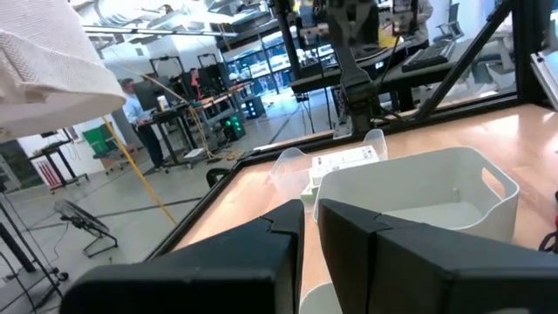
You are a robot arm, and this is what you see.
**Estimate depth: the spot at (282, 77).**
Somewhere near 179.7 inches.

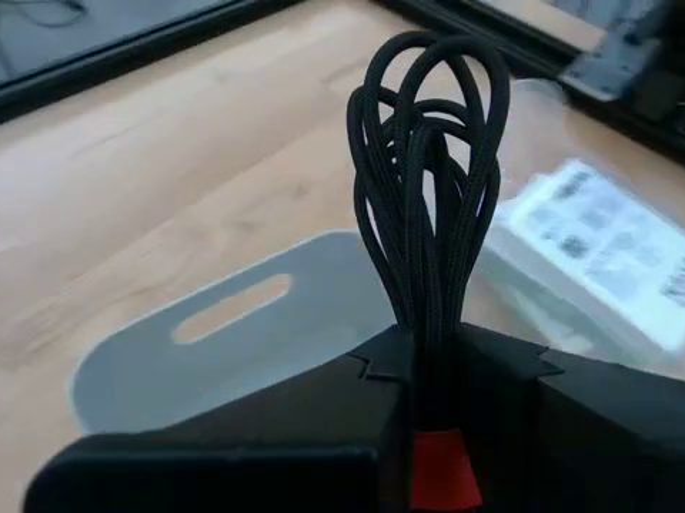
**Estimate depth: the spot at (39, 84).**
Somewhere near 16.9 inches.

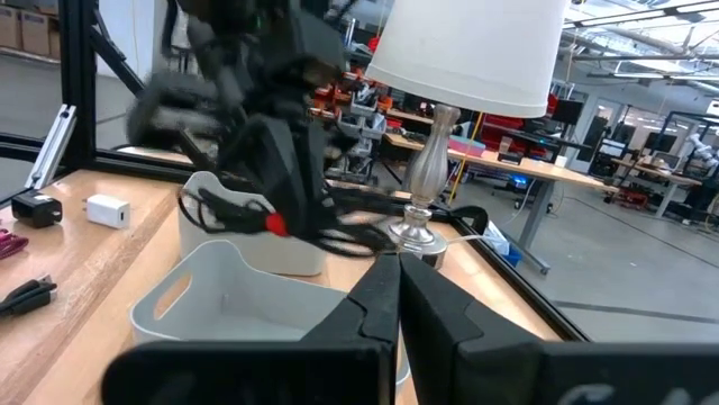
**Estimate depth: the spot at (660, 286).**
Somewhere near 118.1 inches.

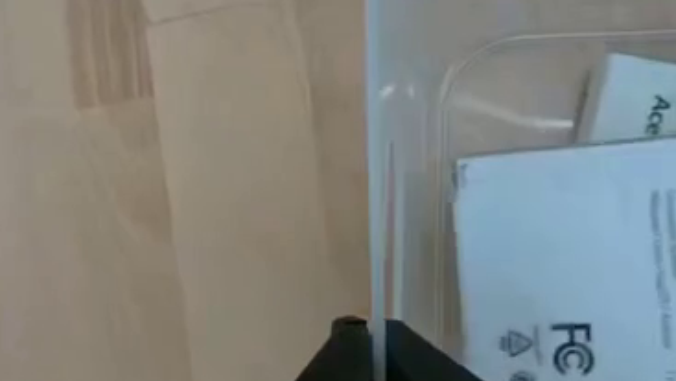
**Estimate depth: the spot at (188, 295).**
Somewhere near 6.5 inches.

